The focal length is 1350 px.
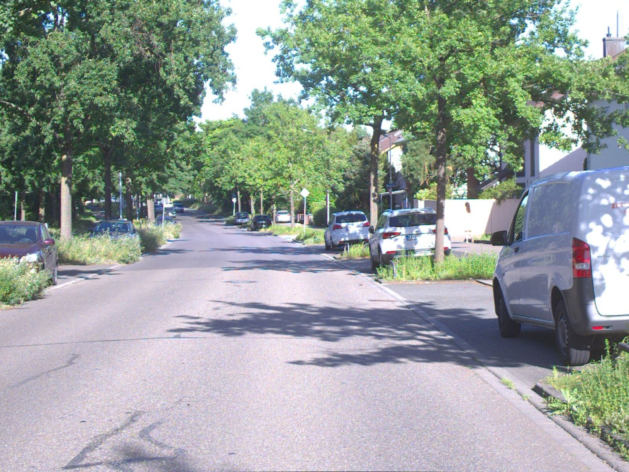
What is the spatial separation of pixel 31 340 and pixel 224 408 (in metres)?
7.11

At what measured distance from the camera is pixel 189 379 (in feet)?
40.6

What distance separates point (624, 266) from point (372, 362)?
9.65ft

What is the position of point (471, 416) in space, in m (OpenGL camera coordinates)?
(1.20, -1.37, -10.23)

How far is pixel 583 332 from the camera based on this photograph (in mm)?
12750

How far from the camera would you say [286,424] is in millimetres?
9627

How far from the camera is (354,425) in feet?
31.9

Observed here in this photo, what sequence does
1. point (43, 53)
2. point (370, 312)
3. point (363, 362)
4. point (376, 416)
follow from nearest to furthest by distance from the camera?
1. point (376, 416)
2. point (363, 362)
3. point (370, 312)
4. point (43, 53)

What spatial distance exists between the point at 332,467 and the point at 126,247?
37.7 m

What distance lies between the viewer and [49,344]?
16.3 m

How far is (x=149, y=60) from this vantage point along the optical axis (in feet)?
149

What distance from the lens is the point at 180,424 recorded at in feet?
31.9

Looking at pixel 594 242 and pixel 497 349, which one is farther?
pixel 497 349

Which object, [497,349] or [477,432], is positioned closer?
[477,432]

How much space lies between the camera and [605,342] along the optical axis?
12.9m

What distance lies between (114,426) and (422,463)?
247cm

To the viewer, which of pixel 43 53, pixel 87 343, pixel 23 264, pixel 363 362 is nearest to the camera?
pixel 363 362

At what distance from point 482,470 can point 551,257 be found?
596 centimetres

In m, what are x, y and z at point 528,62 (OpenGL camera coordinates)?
(4.56, 3.66, -28.58)

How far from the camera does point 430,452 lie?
342 inches

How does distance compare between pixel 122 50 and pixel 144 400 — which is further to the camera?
pixel 122 50

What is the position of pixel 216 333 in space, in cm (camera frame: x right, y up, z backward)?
(-124, -123, -1715)

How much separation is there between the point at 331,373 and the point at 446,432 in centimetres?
358
